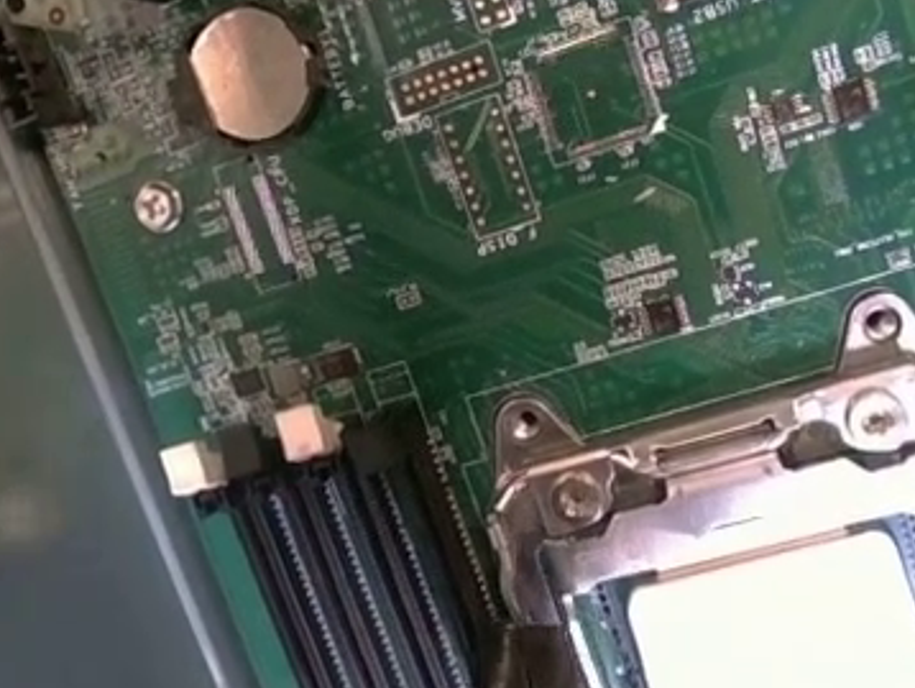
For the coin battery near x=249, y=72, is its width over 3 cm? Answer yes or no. no
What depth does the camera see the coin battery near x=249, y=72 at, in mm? ~156 mm
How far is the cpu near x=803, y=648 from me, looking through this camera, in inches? ~6.2 in
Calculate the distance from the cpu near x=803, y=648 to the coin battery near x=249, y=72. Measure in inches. ~4.9 in
